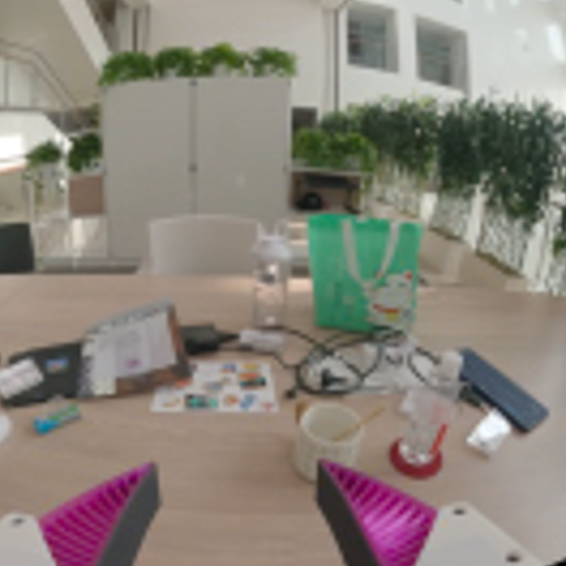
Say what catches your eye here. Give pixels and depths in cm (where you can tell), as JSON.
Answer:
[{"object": "round wooden table", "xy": [212, 525], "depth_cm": 37.1}, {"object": "tablet", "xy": [135, 349], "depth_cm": 68.3}, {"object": "magenta disc", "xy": [418, 460], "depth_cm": 48.4}, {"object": "clear glass vessel", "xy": [418, 426]}, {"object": "white cabinet", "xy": [195, 147], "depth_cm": 278.6}, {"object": "green bag", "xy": [362, 267], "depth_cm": 80.6}]

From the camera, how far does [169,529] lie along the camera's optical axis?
0.355 metres

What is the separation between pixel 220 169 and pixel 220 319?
2.270m

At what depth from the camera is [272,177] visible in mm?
2962

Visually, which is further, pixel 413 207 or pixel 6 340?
pixel 413 207

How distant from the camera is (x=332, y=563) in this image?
1.085 feet

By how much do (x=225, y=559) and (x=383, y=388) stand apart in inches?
16.86

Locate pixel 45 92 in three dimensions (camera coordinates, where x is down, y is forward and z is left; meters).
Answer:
(-3.118, 4.351, 3.526)

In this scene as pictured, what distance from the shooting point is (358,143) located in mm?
3054

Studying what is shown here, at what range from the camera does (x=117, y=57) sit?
242.8cm

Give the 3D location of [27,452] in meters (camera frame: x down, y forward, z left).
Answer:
(0.244, 0.417, 0.375)

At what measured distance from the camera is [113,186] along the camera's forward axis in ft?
9.139

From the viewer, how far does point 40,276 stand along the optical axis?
3.528 ft

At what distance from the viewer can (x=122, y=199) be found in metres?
2.835

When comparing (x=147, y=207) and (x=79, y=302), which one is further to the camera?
(x=147, y=207)

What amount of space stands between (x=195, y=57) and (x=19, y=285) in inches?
96.92

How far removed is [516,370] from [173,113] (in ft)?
9.272

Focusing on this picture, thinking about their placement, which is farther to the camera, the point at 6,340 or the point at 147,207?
the point at 147,207
